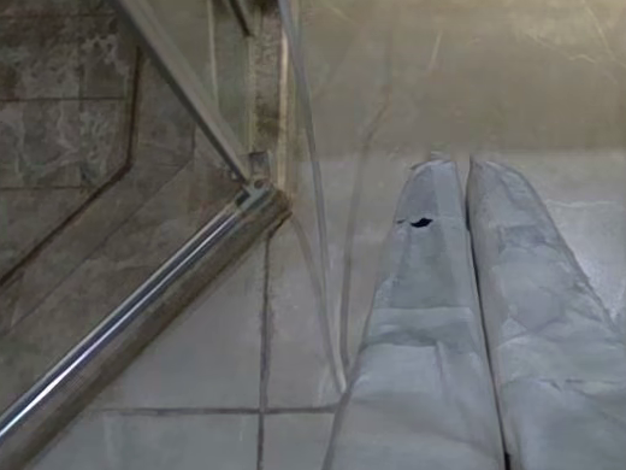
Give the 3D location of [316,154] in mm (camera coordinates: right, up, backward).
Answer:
(4, 69, -672)

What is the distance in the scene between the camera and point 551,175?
2.113ft

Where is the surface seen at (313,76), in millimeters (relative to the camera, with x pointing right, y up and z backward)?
(2, 141, -692)

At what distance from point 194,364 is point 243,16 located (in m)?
0.287

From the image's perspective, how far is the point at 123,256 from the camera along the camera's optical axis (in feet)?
2.077

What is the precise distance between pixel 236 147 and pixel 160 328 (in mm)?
166

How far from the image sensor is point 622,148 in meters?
0.641

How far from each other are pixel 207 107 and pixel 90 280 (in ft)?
0.717

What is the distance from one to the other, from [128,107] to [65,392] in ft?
0.799

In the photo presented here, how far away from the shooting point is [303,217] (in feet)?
2.168

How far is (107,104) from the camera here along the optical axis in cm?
68.8

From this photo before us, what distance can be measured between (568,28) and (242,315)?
0.384m

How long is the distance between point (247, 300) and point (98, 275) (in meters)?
0.119

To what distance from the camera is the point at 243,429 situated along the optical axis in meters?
0.622

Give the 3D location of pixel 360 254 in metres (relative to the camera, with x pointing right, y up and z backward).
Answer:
(0.041, -0.017, -0.647)

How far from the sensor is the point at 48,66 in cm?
70.3

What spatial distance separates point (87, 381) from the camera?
2.021 ft

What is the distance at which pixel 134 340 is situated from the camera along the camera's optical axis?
0.624m
